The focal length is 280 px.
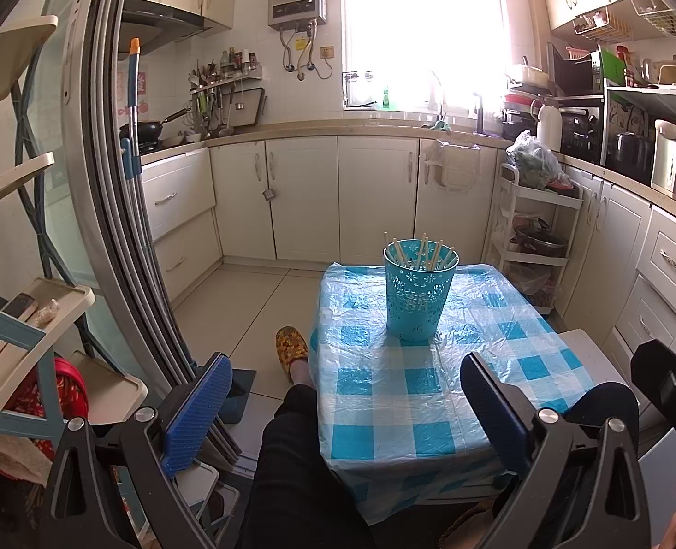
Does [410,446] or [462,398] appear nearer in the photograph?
[410,446]

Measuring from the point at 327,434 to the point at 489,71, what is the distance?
2059mm

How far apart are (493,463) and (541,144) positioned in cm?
104.5

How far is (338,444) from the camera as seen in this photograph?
1.078ft

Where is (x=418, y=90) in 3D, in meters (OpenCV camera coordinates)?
(0.499, -1.163, 1.463)

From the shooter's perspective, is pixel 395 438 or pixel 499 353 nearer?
pixel 395 438

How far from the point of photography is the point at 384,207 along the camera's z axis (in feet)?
4.279

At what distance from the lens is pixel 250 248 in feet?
5.183

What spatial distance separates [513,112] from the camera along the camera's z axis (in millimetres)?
1193

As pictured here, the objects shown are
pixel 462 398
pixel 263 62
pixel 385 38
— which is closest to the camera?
pixel 462 398

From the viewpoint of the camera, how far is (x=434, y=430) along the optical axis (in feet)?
1.106

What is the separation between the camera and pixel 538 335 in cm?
47.6

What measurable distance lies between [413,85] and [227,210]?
53.96 inches

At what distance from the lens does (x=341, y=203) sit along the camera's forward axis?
1341 millimetres

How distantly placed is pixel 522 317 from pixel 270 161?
1252mm

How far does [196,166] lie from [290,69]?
90.4cm

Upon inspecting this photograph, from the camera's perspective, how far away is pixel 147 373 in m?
0.413

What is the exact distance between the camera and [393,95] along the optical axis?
1508 millimetres

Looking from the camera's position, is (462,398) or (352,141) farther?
(352,141)

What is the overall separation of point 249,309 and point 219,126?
1.229 m

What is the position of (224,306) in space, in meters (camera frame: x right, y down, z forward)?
(-0.560, 0.156, 1.314)

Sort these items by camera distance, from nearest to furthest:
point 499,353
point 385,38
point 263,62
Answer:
point 499,353
point 385,38
point 263,62

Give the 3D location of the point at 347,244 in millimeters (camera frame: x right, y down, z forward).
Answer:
(50, -156, 1447)
